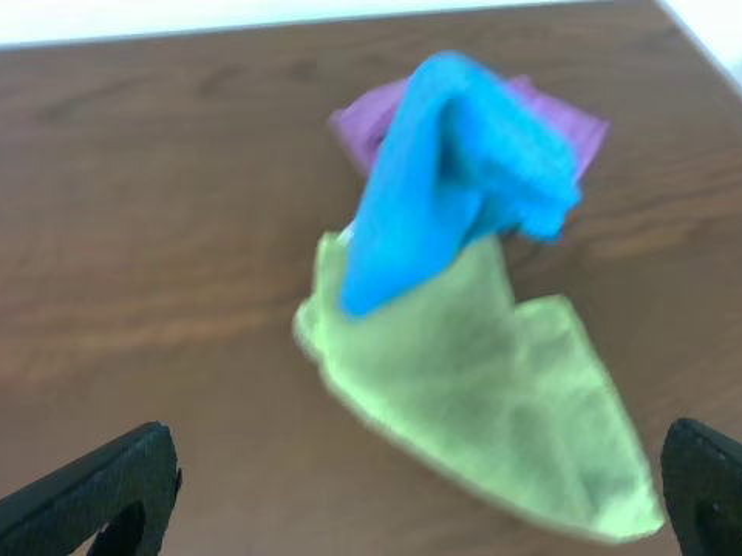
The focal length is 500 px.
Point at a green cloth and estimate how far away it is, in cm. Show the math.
Position in the image: (466, 371)
Edges: (322, 238), (660, 525)
Apparent size = √((660 − 322)² + (525 − 238)²) = 443 px
Actual size ≈ 29.3 cm
Depth = focal length × actual size ÷ apparent size = 500 × 29.3 ÷ 443 = 33.1 cm
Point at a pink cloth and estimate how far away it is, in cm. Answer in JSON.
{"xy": [359, 122], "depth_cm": 43.4}
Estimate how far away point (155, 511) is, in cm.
9.0
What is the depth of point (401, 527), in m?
0.29
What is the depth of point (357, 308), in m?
0.33
